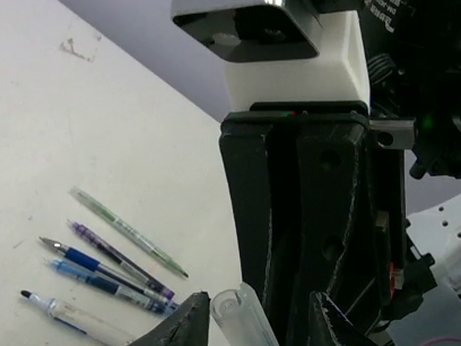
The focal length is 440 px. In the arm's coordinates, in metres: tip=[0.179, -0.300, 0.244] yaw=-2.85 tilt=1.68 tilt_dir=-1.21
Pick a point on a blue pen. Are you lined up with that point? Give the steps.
Blue pen: pixel (235, 309)
Going straight down, the gripper lands at: (262, 300)
Error right in the image ≈ -0.010 m
Error up in the image ≈ -0.008 m
Image right, in the arm's axes = (cos(yaw), sin(yaw)) = (cos(-2.85), sin(-2.85)) = (-0.958, -0.287)
Image up, in the arm's axes = (-sin(yaw), cos(yaw)) = (0.287, -0.958)
Move = error right · image right + error up · image up = -0.010 · (-0.958, -0.287) + (-0.008) · (0.287, -0.958) = (0.007, 0.011) m
Target = tip + move = (0.179, -0.300) + (0.007, 0.011) = (0.186, -0.289) m
Distance to move = √(0.007² + 0.011²) = 0.013 m
Lined up (within 0.02 m)? 0.013 < 0.02, so yes
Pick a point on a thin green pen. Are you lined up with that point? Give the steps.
Thin green pen: pixel (83, 196)
Going straight down, the gripper lands at: (262, 300)
Error right in the image ≈ -0.083 m
Error up in the image ≈ 0.260 m
Image right, in the arm's axes = (cos(yaw), sin(yaw)) = (cos(-2.85), sin(-2.85)) = (-0.958, -0.287)
Image up, in the arm's axes = (-sin(yaw), cos(yaw)) = (0.287, -0.958)
Move = error right · image right + error up · image up = -0.083 · (-0.958, -0.287) + 0.260 · (0.287, -0.958) = (0.154, -0.225) m
Target = tip + move = (0.179, -0.300) + (0.154, -0.225) = (0.333, -0.525) m
Distance to move = √(0.154² + (-0.225)²) = 0.273 m
Lined up (within 0.02 m)? 0.273 ≥ 0.02, so no
